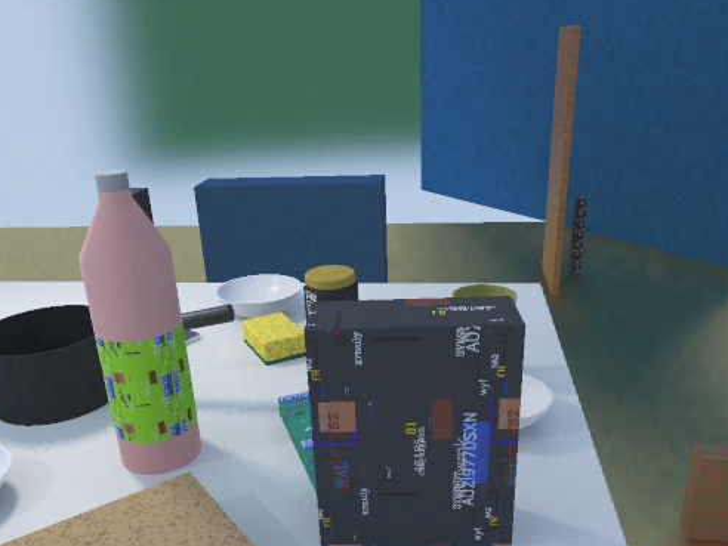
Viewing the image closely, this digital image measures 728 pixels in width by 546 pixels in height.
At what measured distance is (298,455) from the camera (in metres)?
0.73

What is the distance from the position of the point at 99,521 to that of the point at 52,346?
1.469ft

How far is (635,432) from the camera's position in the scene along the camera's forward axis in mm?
2388

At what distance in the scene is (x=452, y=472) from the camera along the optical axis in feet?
1.82

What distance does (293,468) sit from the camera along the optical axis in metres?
0.70

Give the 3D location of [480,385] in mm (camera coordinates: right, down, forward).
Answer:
(91, 89, 530)

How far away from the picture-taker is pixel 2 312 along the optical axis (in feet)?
3.90

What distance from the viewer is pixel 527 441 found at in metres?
0.74

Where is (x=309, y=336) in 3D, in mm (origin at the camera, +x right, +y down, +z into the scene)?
(-41, 50, 520)

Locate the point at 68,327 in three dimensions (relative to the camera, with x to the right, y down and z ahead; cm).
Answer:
(-41.6, 7.8, 94.3)

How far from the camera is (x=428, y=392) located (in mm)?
533

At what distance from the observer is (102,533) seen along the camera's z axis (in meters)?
0.55

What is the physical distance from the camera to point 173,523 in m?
0.56
